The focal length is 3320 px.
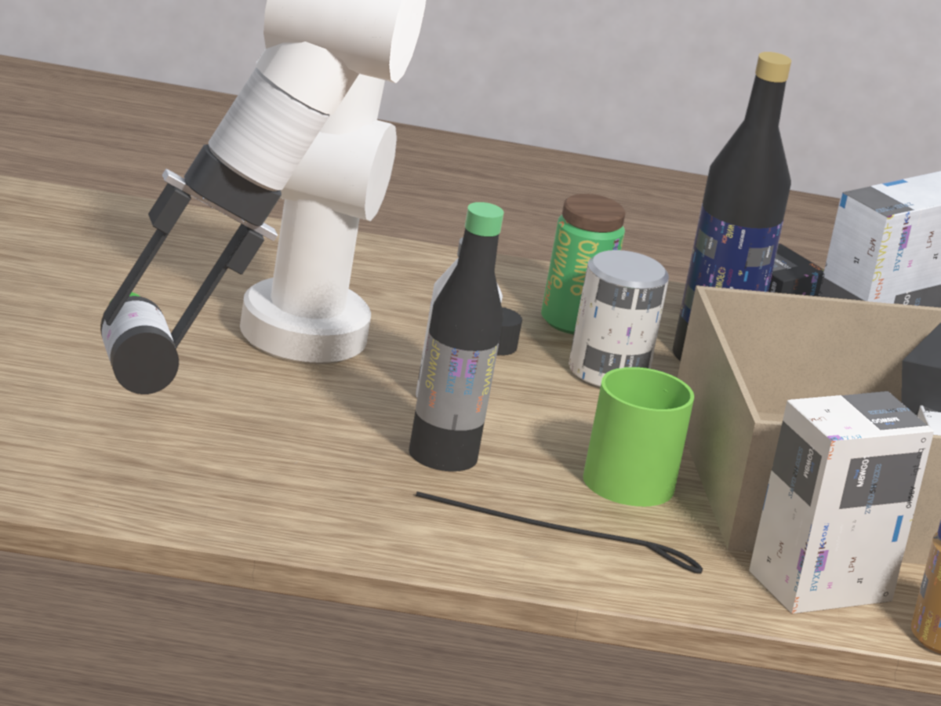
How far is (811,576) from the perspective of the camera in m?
2.681

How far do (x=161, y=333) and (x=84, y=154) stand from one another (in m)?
2.450

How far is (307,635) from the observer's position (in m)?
3.716

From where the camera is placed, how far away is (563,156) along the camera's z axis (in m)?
5.110

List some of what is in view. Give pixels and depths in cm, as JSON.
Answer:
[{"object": "can", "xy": [618, 314], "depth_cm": 297.2}, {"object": "mug", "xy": [637, 436], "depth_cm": 278.7}]

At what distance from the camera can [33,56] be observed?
201.59 inches

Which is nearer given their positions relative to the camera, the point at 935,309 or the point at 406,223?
the point at 935,309

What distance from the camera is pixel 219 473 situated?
9.028 feet

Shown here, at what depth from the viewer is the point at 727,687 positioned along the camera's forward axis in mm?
3757

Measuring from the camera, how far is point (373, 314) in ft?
10.084

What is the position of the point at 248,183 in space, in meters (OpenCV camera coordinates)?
(-0.162, -0.124, 2.419)

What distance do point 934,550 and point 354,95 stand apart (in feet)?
2.137

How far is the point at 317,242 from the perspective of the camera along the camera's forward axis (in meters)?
2.932

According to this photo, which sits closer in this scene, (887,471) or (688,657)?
(887,471)

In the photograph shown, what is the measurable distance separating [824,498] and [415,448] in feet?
1.233

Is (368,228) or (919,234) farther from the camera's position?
(368,228)

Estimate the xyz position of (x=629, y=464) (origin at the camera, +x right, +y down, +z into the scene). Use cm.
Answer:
(13.4, 9.4, 279.9)

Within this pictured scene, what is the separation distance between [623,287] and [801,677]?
0.977m
